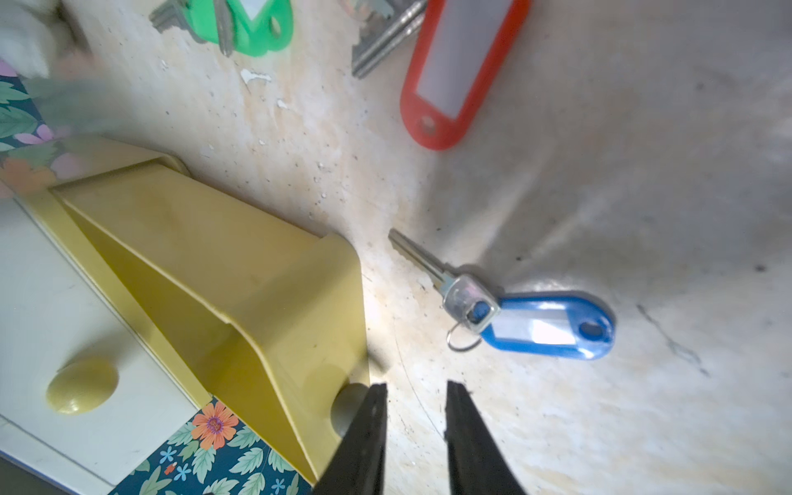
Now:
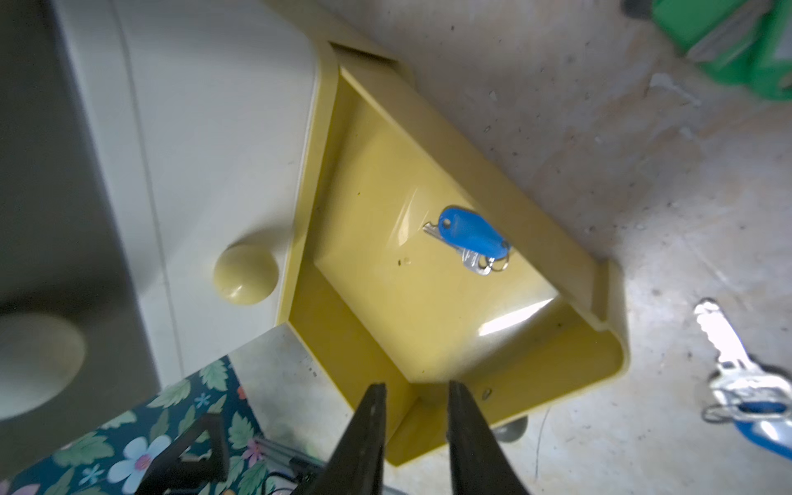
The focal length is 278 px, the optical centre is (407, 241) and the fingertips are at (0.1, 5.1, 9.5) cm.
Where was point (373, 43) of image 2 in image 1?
[148, 151]
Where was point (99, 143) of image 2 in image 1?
out of view
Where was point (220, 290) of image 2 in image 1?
[57, 409]
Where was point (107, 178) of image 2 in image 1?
out of view
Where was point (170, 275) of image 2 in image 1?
[8, 415]
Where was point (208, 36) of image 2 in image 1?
out of view
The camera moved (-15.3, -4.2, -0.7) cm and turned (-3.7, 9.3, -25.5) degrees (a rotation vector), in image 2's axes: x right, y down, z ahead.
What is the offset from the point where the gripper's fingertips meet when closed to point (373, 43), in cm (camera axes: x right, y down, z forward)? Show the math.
Match in image 1: (148, 151)
Lens distortion: small
Without the rotation = (148, 151) rotated by (3.7, -9.3, 25.5) degrees = (125, -25)
Shift in x = 125 - 373 = -248 px
Pixels from centre = 125 - 407 = -282 px
Depth = (focal length * move right - pixels from centre * move ahead) / shift = (278 * (-15.3) - (-282) * (-0.7)) / (-248) = (-4253.4 - 197.4) / (-248) = -4450.8 / (-248) = 17.9 cm
Right of the camera ~ -2.2 cm
Down from the camera ~ -11.9 cm
Offset = (right, down, depth) - fingertips = (-2.2, -11.9, 17.9) - (0.1, 5.1, 9.5) = (-2.3, -17.0, 8.4) cm
If I closed now, would that point be between the fingertips? no
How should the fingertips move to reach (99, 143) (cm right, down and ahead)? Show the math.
Match in image 1: out of view, so can't triangulate
Estimated depth ~ 8.0 cm
Right of the camera ~ -9.0 cm
Down from the camera ~ -2.6 cm
Offset = (right, down, depth) - fingertips = (-9.0, -2.6, 8.0) - (0.1, 5.1, 9.5) = (-9.1, -7.7, -1.5) cm
If I closed now, would that point be between the fingertips? no
